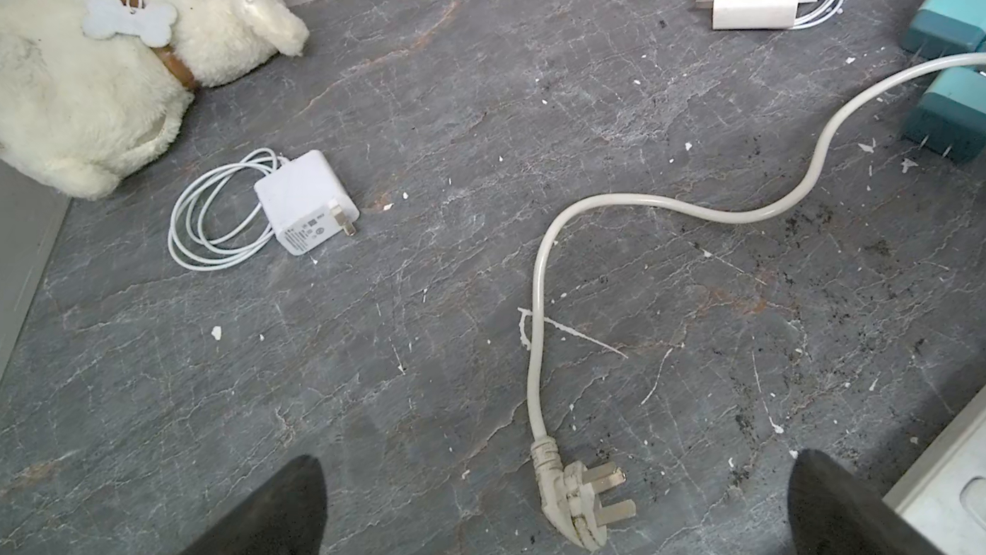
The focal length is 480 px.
How far in front of the end effector tip, along its axis, is the white charger block seen at column 305, row 200? I need it in centimetres. Answer in JSON. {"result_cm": 22.8}
left or right for the white charger block seen at column 305, row 200
Answer in JSON. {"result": "left"}
Ignoring left-right and up-down, how far ahead of the fingers along the tool axis is the plug seen at column 574, row 487? I need it in centimetres. Answer in JSON. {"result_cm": 7.6}
lateral delta fingertips to the plug seen at column 574, row 487
I need it in centimetres. Answer in JSON. Positive means right. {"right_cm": 0.9}
For the fingers to point straight at the plush dog, how much horizontal and vertical travel is needed? I need it in centimetres. Answer in JSON. Count right and up as positive. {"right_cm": -33.2, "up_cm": 0.4}
